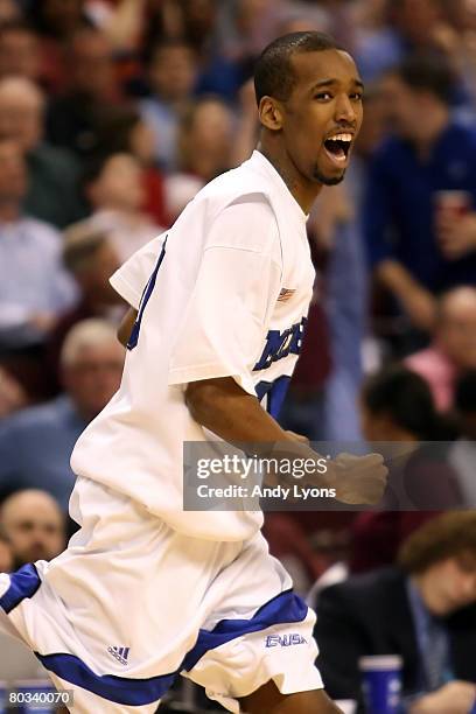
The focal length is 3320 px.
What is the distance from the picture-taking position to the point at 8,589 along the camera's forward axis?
645 centimetres

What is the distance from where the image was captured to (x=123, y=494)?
635 centimetres

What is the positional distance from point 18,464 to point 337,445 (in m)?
5.71

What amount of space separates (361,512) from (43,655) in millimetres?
4052

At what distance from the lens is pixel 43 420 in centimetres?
1187

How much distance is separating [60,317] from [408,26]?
5268 mm

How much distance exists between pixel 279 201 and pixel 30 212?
25.9 feet

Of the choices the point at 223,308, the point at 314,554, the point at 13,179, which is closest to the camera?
the point at 223,308

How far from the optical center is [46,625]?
20.9ft

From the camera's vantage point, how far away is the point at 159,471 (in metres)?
6.26

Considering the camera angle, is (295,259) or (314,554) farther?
(314,554)

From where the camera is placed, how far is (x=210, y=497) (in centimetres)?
622

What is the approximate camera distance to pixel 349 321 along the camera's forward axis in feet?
45.0

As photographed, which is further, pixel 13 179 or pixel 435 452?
pixel 13 179

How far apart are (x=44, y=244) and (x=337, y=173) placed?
728 centimetres

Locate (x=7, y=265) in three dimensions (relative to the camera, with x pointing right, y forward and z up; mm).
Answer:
(-929, 13383, 369)

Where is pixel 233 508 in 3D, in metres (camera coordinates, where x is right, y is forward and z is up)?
(-0.01, 6.29, -0.29)

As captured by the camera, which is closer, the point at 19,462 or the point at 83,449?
the point at 83,449

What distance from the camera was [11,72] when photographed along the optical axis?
50.2 ft

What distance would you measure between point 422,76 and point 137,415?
864cm

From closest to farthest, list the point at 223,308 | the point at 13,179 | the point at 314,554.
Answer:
the point at 223,308
the point at 314,554
the point at 13,179

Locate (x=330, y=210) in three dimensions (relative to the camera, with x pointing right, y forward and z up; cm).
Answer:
(37, 1341, 59)

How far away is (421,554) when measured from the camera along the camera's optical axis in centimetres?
958
